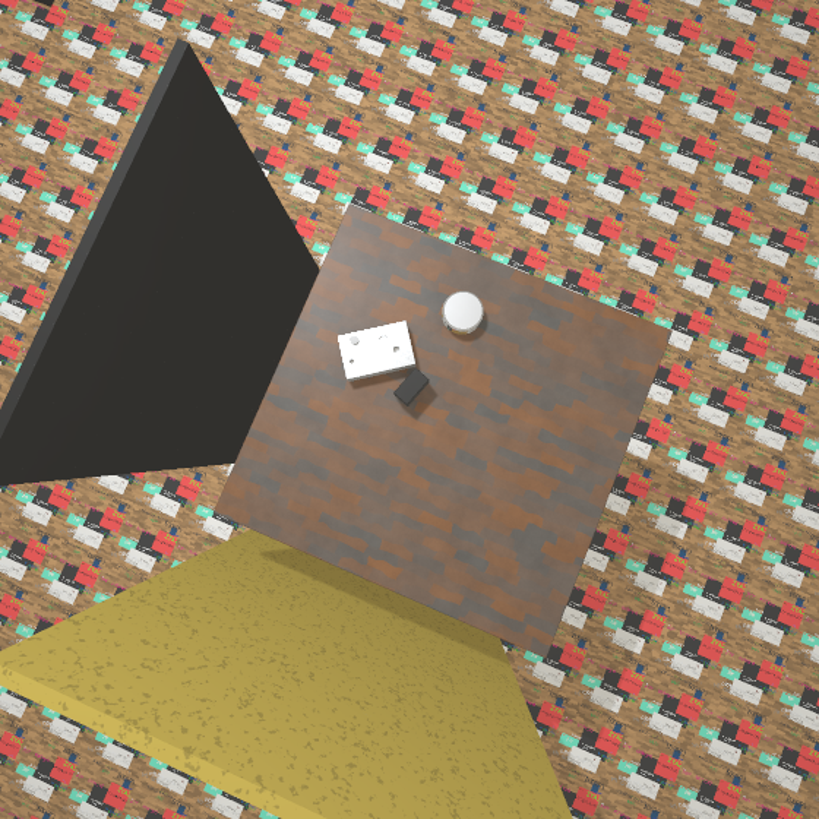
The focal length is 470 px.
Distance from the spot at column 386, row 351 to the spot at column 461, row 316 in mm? 169
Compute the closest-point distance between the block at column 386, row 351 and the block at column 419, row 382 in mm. 11
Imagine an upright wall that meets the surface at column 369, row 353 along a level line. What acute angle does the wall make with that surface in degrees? 90
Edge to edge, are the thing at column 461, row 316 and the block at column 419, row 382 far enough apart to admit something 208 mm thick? no
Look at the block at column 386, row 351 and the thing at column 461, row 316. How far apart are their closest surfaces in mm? 77
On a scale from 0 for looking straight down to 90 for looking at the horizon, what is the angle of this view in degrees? 5
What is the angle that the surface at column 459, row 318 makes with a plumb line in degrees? 90
